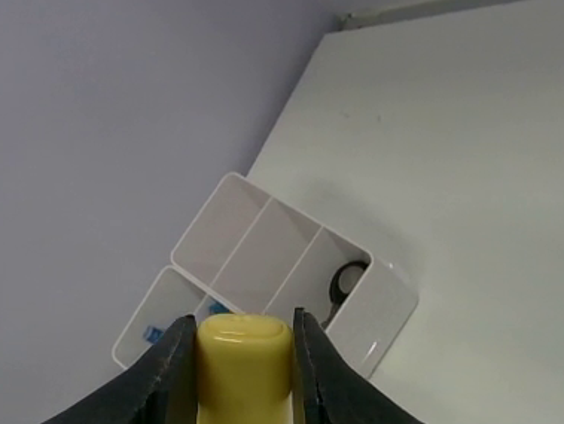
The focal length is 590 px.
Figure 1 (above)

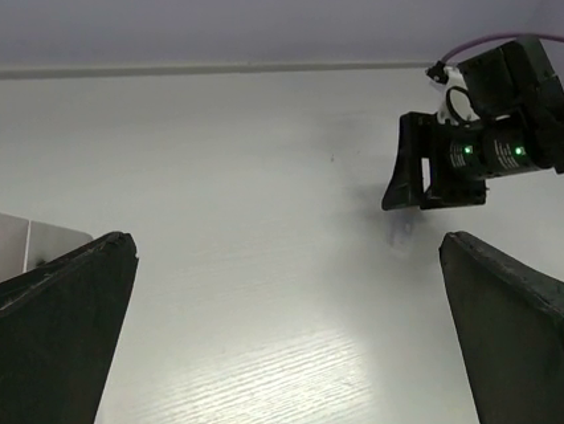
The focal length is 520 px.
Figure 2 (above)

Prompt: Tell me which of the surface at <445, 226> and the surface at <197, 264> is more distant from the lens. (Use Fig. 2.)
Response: the surface at <445, 226>

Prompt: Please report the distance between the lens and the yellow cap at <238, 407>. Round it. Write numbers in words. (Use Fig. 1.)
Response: fourteen centimetres

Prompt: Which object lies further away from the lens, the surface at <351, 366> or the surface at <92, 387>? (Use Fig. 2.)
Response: the surface at <351, 366>

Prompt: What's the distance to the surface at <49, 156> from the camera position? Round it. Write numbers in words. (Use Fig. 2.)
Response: fifty-seven centimetres

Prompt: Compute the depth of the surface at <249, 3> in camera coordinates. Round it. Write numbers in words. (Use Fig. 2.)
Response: seventy-two centimetres

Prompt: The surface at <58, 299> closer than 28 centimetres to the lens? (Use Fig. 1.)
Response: no

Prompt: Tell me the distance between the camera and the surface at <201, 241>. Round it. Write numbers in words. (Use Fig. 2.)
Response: fifty-four centimetres

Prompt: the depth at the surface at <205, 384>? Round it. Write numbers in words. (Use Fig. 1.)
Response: thirteen centimetres

